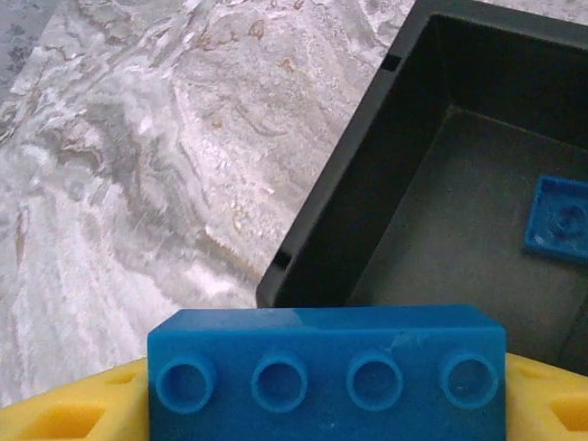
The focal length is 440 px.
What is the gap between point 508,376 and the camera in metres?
0.076

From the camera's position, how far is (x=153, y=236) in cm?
30.4

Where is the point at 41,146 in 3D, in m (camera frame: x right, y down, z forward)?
(-0.213, -0.063, 0.379)

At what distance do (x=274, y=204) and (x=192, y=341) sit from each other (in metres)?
0.199

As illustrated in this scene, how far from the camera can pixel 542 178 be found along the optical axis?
7.30 inches

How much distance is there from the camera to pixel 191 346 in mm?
74

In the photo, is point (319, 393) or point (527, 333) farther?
point (527, 333)

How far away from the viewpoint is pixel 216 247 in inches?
11.06

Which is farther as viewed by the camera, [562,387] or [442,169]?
[442,169]

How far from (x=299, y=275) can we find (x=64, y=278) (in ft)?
0.763

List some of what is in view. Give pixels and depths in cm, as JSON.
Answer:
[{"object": "black bin", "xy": [330, 224], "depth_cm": 17.6}, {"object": "blue eight-stud brick", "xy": [329, 385], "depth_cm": 7.2}]

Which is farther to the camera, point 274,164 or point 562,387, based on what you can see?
point 274,164

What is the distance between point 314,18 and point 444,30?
0.454ft

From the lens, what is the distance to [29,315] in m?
0.336

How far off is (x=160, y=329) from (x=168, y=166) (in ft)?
0.832

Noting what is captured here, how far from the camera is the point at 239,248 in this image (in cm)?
27.3

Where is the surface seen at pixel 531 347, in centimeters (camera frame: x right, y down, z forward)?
(10.8, 5.8, 19.2)

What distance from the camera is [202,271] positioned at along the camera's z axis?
281mm
